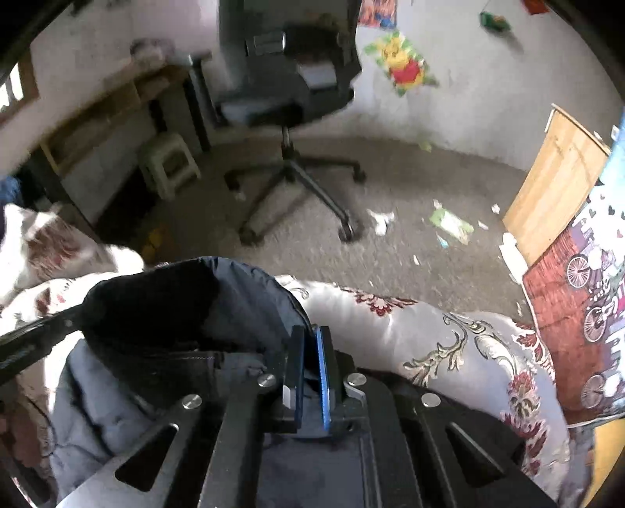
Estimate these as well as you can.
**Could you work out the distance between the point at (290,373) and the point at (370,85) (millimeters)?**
1520 millimeters

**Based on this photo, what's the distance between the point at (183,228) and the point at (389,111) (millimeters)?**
1344 millimeters

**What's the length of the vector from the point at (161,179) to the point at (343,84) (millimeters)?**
977 millimeters

